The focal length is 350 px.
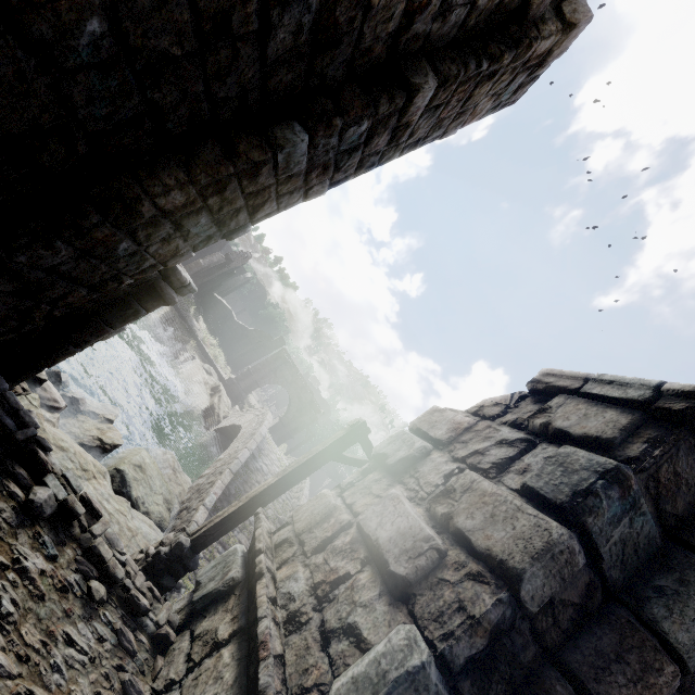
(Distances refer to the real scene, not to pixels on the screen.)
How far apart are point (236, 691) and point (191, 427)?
2060 cm

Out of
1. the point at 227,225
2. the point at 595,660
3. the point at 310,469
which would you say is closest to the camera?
the point at 595,660

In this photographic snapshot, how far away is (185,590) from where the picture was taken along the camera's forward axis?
355 inches

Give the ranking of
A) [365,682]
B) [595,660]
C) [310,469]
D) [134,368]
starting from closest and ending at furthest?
[365,682] < [595,660] < [310,469] < [134,368]

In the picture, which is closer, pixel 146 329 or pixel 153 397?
pixel 153 397

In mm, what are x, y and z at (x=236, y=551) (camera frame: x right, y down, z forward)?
(-1314, 2403, 4102)

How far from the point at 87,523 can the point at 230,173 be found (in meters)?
3.49

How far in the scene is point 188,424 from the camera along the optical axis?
20984 millimetres

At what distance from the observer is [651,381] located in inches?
118

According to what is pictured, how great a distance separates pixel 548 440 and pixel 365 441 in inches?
149

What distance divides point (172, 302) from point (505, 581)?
16.9 ft

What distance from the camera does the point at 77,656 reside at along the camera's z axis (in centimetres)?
263

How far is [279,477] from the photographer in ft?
20.1

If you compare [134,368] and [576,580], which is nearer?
[576,580]

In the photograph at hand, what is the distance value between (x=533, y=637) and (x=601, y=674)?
40 cm

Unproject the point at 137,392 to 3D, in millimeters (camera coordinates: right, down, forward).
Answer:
(-10733, 2302, 17750)

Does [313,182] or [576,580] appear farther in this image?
[313,182]

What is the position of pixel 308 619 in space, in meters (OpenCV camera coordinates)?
(-0.31, 2.19, 2.80)

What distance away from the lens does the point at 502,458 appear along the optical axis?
331 cm

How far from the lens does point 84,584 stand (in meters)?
2.99

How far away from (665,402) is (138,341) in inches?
991

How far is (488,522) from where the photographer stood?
2.67 m

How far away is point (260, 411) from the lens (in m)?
20.1
